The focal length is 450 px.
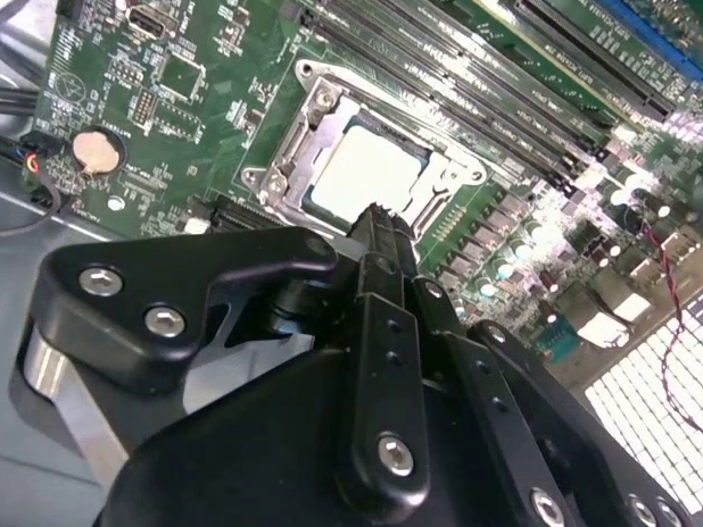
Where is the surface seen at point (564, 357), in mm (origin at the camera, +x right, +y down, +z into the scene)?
(128, 56, 270)

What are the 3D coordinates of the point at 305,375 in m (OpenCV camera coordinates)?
(-0.008, 0.019, 0.079)

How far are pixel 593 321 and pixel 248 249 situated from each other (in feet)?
0.674

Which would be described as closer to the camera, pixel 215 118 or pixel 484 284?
pixel 215 118

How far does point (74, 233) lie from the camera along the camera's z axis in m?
0.218

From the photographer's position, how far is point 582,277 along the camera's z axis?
0.832 ft

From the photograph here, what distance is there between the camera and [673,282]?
229 mm

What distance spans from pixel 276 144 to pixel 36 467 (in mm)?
151

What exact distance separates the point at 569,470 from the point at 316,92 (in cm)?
16.4

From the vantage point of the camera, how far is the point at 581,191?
205 mm

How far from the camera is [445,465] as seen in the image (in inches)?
2.90

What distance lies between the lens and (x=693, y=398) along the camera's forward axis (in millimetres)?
200

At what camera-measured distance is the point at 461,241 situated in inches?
9.34

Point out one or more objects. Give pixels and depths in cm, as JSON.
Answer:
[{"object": "cover", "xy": [286, 153], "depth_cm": 20.5}, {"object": "cpu", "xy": [367, 172], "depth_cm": 20.9}]

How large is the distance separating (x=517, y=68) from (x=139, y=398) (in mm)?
191

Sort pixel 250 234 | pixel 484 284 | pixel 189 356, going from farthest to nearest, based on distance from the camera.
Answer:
pixel 484 284, pixel 250 234, pixel 189 356

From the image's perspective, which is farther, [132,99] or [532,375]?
[132,99]

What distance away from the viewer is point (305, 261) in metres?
0.103
